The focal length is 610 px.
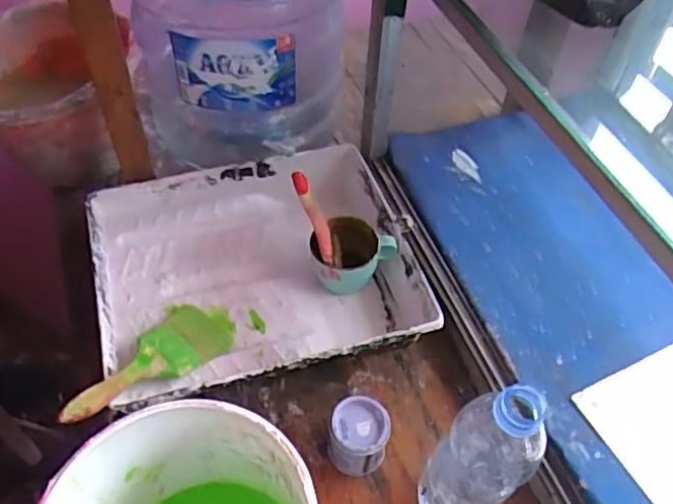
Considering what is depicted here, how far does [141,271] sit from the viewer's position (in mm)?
704

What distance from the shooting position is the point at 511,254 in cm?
74.1

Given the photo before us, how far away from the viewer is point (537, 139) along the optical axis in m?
0.871

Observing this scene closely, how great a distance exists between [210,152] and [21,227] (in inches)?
19.17

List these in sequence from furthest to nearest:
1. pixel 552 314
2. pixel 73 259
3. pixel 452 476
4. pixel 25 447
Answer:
pixel 25 447 → pixel 73 259 → pixel 552 314 → pixel 452 476

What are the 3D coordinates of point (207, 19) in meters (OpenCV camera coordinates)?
(-0.146, -0.263, 0.691)

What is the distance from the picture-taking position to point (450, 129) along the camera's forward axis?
0.859m

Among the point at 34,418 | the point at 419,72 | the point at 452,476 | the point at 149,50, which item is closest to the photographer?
the point at 452,476

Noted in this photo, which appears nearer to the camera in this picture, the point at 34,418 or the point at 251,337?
the point at 251,337

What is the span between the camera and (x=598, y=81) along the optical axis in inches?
34.69

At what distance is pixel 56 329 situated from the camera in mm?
1283

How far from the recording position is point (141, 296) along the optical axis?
2.273 feet

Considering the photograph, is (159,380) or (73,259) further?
(73,259)

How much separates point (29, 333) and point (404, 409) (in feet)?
3.317

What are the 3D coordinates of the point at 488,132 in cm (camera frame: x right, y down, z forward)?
(21.7, -17.2, 86.9)

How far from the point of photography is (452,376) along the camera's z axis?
67.6 centimetres

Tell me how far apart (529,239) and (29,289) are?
97.9 centimetres

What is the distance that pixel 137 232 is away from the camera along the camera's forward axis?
768 millimetres

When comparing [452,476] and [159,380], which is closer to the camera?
[452,476]

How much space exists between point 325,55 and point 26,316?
0.936 metres

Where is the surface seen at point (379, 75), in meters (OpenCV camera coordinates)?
(0.050, -0.206, 0.709)

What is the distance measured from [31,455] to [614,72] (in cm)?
130.5

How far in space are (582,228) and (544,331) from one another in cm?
17.1
